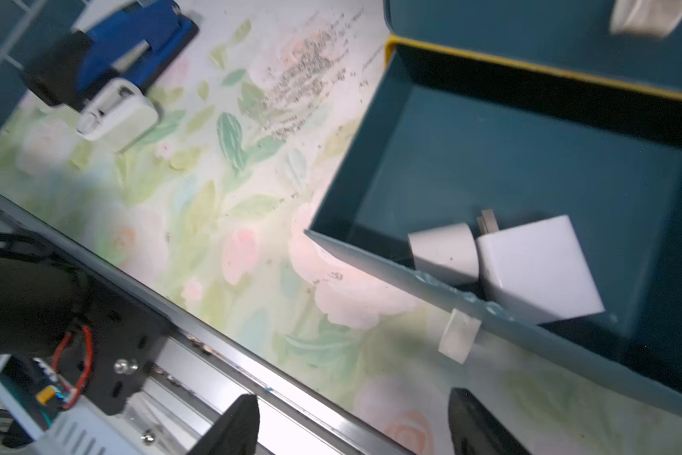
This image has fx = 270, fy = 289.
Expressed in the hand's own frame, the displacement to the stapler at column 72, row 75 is 244 millimeters left, 108 millimeters up and 212 millimeters forward.
